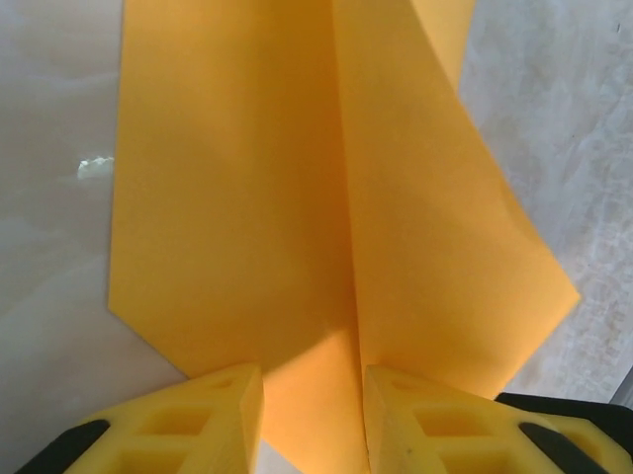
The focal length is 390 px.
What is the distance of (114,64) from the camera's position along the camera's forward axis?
6.2 cm

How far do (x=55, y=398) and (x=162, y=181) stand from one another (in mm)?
42

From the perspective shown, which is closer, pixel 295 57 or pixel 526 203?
pixel 295 57

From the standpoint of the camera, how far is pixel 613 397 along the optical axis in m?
0.408

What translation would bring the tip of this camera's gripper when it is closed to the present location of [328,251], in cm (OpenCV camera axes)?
(0.4, -3.1, 0.5)

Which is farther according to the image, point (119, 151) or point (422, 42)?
point (422, 42)

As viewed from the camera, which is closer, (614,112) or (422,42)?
(422,42)

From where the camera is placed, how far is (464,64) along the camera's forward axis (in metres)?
0.124

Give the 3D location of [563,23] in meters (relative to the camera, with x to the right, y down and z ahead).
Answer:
(0.108, -0.093, 0.164)

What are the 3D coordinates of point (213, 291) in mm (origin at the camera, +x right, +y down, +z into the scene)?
(-20, 11, 81)

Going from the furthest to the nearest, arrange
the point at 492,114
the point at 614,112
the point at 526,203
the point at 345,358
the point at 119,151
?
1. the point at 614,112
2. the point at 526,203
3. the point at 492,114
4. the point at 345,358
5. the point at 119,151

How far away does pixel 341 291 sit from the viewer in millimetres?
104

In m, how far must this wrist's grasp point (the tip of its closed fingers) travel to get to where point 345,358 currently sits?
0.018

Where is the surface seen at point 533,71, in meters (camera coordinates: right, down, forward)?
(0.090, -0.068, 0.155)

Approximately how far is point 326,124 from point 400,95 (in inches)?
0.71

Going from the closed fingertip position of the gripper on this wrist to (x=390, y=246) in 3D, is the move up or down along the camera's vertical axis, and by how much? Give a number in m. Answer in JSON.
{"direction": "up", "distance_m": 0.033}

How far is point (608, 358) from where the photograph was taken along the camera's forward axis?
0.356 m

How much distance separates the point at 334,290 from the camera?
103mm

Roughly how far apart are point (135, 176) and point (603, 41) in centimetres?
24.0

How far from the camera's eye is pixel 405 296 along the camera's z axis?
0.095m

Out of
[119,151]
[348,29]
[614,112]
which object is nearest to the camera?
[119,151]

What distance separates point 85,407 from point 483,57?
14.8 cm

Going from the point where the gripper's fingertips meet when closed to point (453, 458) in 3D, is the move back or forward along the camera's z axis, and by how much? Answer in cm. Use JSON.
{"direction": "back", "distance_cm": 3.7}

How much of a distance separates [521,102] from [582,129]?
0.075 metres

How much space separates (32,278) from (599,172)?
0.931 feet

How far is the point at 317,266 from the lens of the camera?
97mm

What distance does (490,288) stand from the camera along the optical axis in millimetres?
95
